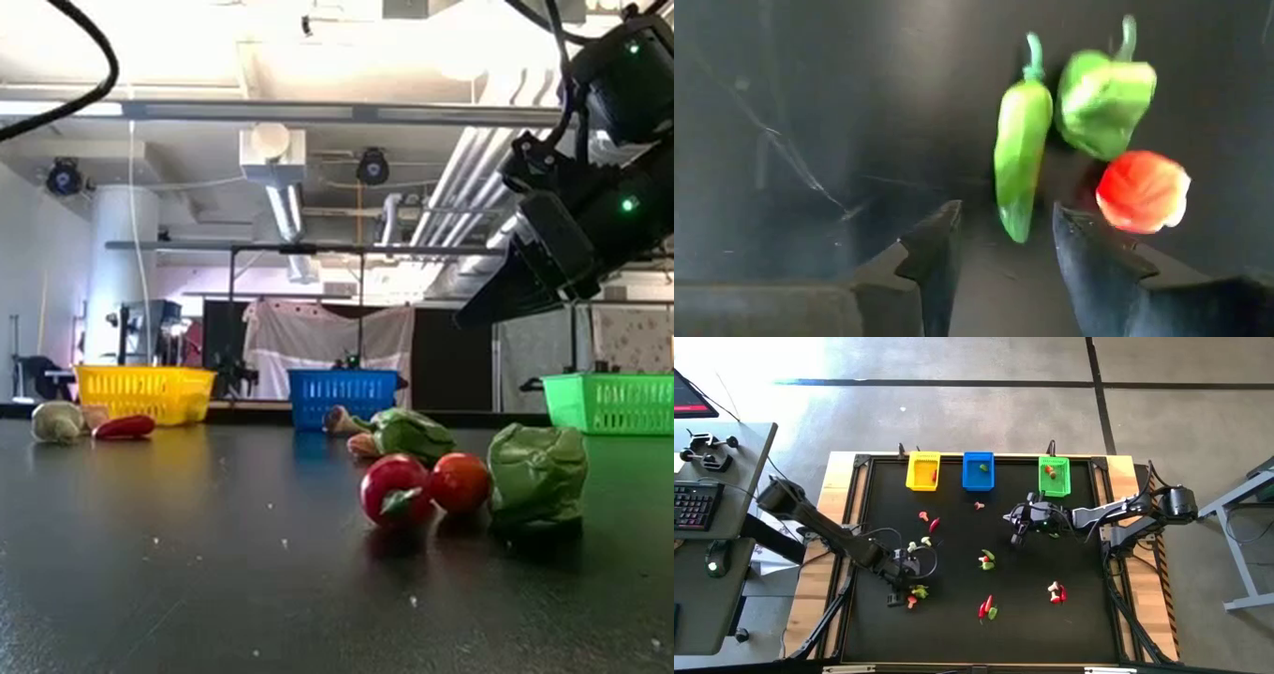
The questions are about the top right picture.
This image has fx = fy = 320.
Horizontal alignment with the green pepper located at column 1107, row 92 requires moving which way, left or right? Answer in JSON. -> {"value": "right"}
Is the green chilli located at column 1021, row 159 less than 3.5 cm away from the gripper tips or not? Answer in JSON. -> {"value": true}
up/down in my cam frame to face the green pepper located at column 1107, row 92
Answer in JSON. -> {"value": "up"}
